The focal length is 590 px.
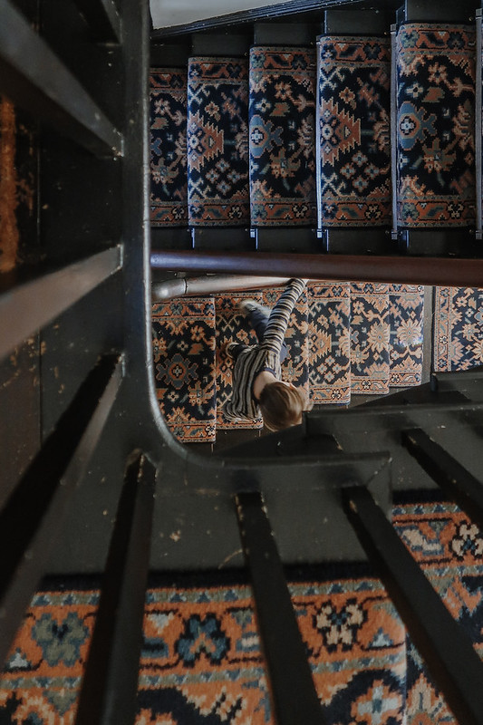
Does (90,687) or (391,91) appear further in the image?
(391,91)

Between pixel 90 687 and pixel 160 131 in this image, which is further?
pixel 160 131

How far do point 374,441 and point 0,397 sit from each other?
645 millimetres

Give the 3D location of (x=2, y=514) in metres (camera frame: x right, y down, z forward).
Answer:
(-0.20, 0.12, 0.49)

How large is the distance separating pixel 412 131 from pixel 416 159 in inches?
4.3

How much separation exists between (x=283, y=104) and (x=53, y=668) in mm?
2359

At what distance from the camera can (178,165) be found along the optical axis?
3.04 meters

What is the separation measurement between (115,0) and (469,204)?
5.46 feet

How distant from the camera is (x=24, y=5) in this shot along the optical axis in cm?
83

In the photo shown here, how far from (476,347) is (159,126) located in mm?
2574

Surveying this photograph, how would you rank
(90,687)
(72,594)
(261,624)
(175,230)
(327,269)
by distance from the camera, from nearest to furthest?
1. (90,687)
2. (261,624)
3. (72,594)
4. (327,269)
5. (175,230)

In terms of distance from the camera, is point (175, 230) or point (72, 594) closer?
point (72, 594)

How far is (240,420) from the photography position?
347cm

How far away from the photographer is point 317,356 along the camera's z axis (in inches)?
146

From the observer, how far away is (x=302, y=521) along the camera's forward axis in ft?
3.23

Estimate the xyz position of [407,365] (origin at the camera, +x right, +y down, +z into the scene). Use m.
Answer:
(1.14, 0.02, 4.08)

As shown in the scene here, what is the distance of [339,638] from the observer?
1.00 m

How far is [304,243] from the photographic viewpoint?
2.62 meters

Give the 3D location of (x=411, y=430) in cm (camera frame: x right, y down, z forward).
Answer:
(31, 12, 107)

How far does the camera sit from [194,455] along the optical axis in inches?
38.2

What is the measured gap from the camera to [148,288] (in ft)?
3.26

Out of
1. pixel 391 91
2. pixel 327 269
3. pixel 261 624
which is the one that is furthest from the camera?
pixel 391 91

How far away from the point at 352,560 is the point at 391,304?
3145 mm
